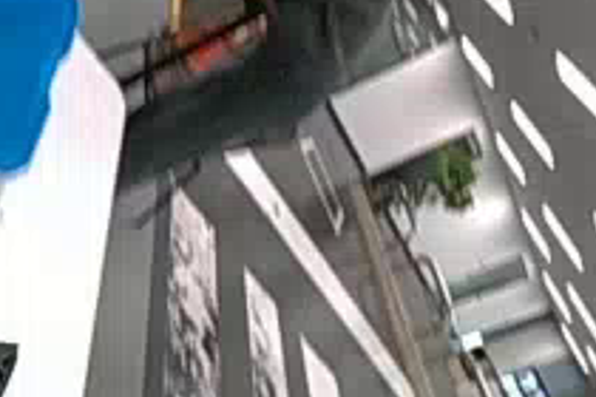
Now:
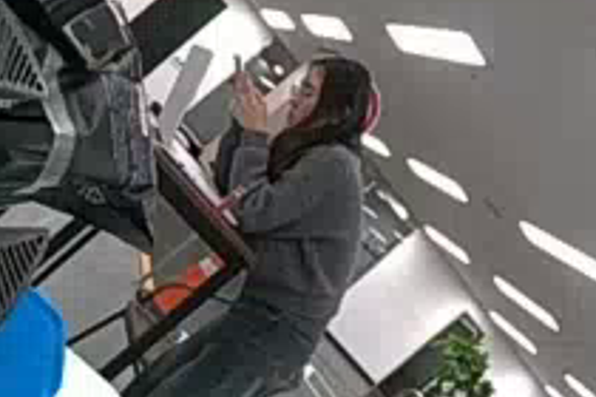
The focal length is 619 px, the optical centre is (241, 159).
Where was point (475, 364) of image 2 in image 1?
[464, 176]
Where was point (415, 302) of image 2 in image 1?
[428, 108]
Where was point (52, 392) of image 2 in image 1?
[59, 57]
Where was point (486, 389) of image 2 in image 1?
[466, 199]
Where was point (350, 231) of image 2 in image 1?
[377, 6]
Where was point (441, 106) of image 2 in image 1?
out of view
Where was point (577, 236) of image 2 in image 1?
out of view
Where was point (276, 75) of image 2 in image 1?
out of view
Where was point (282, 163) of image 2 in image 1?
out of view
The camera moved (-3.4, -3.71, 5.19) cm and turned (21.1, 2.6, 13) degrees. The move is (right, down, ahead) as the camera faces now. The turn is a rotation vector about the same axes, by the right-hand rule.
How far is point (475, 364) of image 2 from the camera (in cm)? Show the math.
In image 1: (464, 176)
Lens distortion: small
Without the rotation = (464, 176) rotated by (-21.1, -2.6, -13) degrees = (471, 361)
Shift in x = 471 - 475 = -4 px, too small to triangulate
Estimated depth ≈ 746.1 cm
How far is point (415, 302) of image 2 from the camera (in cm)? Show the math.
In image 1: (428, 108)
Lens distortion: small
Without the rotation = (428, 108) rotated by (-21.1, -2.6, -13) degrees = (412, 299)
Shift in x = 412 - 415 = -3 px, too small to triangulate
Estimated depth ≈ 759.0 cm
